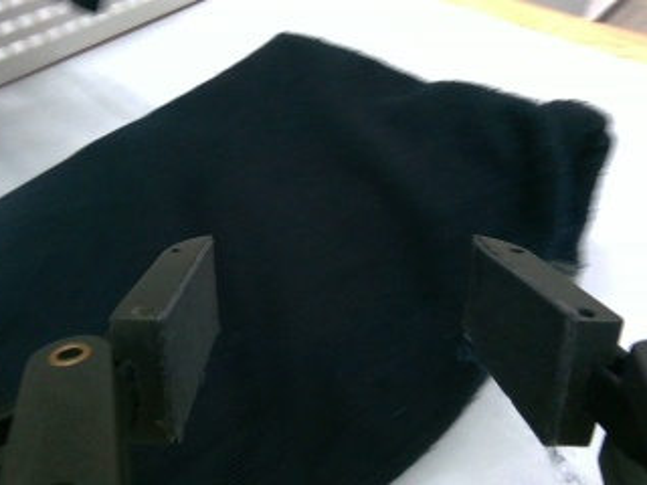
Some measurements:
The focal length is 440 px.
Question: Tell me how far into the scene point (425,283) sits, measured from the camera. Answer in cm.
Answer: 18.1 cm from the camera.

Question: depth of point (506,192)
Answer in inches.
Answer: 7.7 in or so.

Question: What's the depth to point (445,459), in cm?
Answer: Estimated at 16.9 cm.

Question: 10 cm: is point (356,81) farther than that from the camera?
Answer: Yes.

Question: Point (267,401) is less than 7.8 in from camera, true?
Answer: Yes.

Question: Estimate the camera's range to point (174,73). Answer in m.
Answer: The depth is 0.345 m.

